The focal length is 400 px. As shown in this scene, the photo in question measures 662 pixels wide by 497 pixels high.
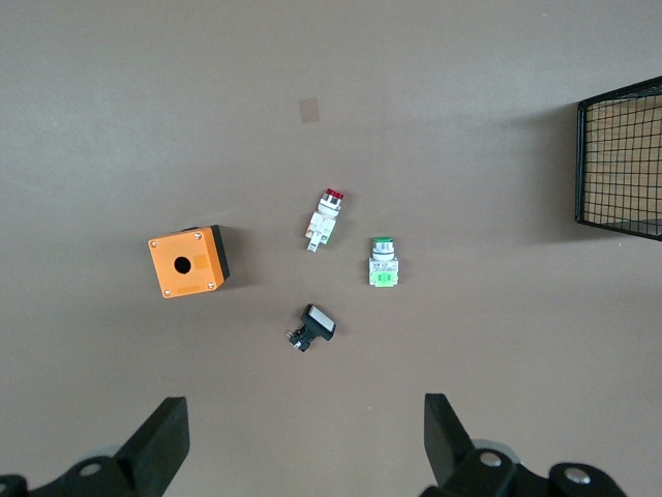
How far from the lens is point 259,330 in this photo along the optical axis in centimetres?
58.3

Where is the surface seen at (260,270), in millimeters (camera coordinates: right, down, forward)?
(-104, 25, 564)

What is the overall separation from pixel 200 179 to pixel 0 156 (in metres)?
0.27

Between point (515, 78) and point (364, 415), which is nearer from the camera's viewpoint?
point (515, 78)

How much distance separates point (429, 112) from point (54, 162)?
0.51 metres

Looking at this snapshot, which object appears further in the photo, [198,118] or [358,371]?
[358,371]

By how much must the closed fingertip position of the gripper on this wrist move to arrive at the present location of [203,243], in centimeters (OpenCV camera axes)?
(-15.1, -7.3, 33.0)

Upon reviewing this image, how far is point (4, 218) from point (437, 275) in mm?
611

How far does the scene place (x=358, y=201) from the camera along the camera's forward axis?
54.1cm

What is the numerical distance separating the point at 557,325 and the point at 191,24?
637 millimetres

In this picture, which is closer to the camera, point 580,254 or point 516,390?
point 580,254

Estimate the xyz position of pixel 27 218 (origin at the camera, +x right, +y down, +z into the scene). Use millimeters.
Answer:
(-430, -48, 557)

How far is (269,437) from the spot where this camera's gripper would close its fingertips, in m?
0.51

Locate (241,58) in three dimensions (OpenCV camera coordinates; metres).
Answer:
(-0.118, -0.248, 0.508)

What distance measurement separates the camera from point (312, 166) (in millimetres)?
533

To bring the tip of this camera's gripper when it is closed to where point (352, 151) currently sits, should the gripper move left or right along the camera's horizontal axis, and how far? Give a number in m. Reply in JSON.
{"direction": "right", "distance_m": 0.034}

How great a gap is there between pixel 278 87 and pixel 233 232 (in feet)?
0.66

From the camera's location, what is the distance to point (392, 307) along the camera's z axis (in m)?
0.57

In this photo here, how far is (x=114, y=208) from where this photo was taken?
0.55m

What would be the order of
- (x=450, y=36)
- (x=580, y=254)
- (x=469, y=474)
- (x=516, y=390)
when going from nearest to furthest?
(x=469, y=474) < (x=450, y=36) < (x=580, y=254) < (x=516, y=390)

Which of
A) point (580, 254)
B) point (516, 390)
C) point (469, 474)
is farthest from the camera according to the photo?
point (516, 390)

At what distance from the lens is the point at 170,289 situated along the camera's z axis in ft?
1.67

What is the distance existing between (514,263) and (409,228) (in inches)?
6.12

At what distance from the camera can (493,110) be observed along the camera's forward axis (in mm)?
513

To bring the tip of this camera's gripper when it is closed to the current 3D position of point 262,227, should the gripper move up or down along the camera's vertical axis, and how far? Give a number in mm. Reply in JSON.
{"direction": "up", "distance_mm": 97}

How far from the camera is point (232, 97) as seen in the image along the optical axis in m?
0.52

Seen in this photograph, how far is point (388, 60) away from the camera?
505 millimetres
